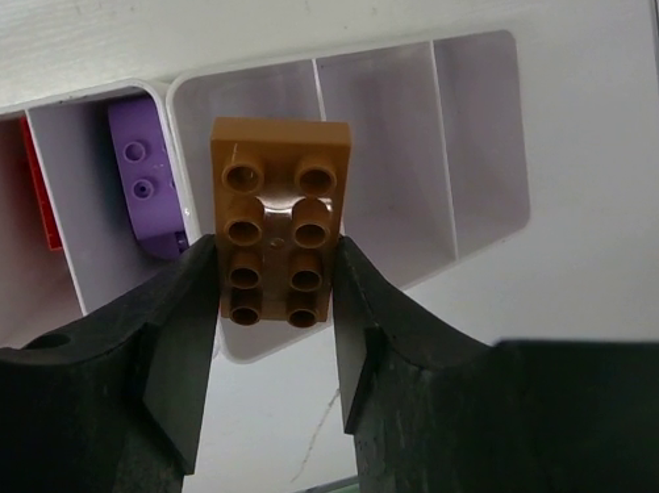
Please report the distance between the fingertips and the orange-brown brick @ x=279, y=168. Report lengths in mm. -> 34 mm
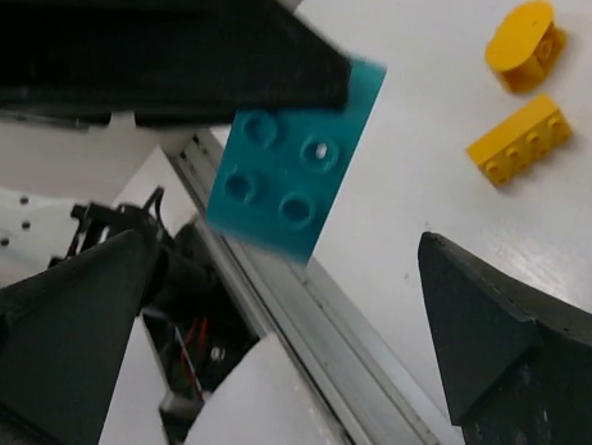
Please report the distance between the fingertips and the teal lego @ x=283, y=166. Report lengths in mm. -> 28 mm
